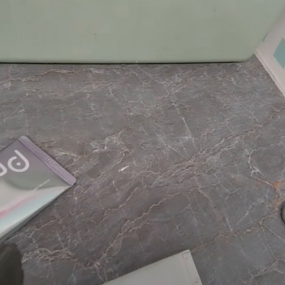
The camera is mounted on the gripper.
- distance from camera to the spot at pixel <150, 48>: 27.9 cm
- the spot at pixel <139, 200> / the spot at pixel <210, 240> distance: 5.6 cm
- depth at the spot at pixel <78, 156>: 22.6 cm
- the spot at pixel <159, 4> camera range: 23.7 cm
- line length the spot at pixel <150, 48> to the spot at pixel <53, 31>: 9.1 cm
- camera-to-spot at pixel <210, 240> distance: 20.8 cm
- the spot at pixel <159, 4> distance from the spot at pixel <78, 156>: 13.6 cm
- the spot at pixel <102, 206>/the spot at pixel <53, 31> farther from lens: the spot at pixel <53, 31>
